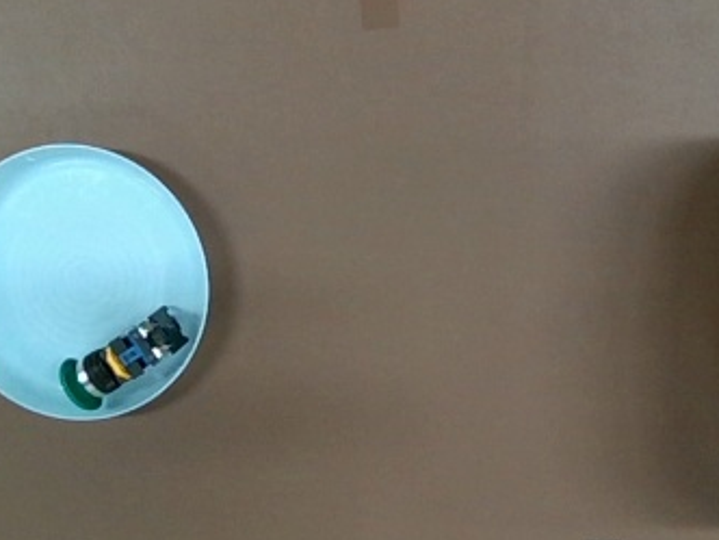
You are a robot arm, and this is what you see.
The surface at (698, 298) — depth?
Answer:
0.528 metres
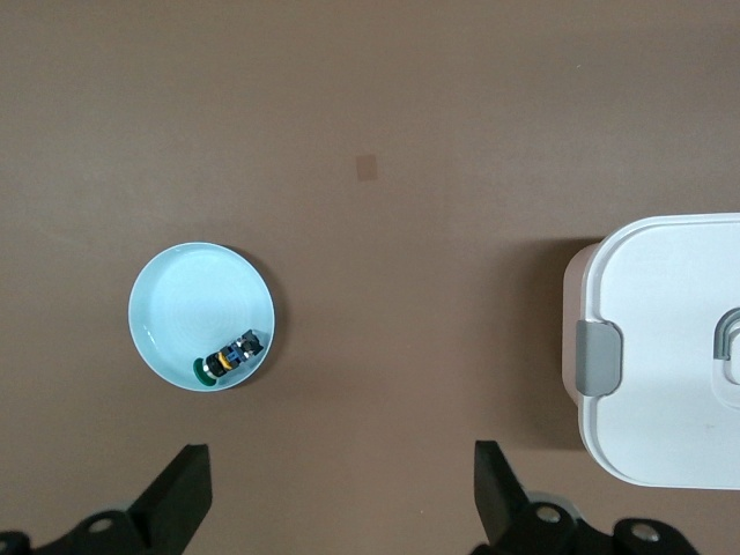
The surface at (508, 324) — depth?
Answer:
0.533 metres
